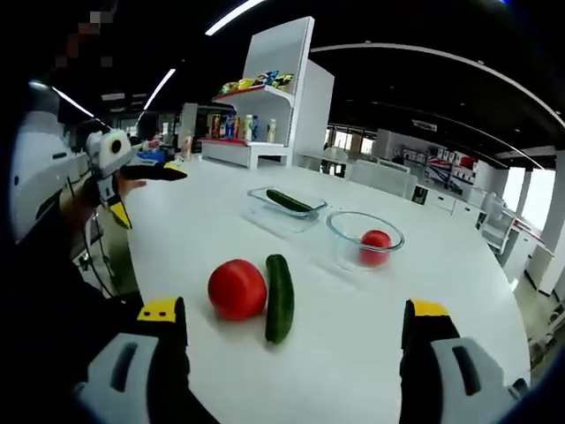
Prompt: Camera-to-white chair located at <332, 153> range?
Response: The white chair located at <332, 153> sits about 266.3 centimetres away.

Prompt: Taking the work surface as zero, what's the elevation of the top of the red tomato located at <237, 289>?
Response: It reaches 6.6 centimetres.

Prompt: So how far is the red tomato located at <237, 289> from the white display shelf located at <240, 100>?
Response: I'd say 147.8 centimetres.

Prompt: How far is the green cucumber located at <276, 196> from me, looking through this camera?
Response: 54.0 centimetres.

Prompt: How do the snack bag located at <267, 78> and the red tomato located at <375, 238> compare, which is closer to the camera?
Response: The red tomato, I think.

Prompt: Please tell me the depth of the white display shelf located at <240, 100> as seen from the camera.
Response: The camera is 124.1 centimetres from the white display shelf located at <240, 100>.

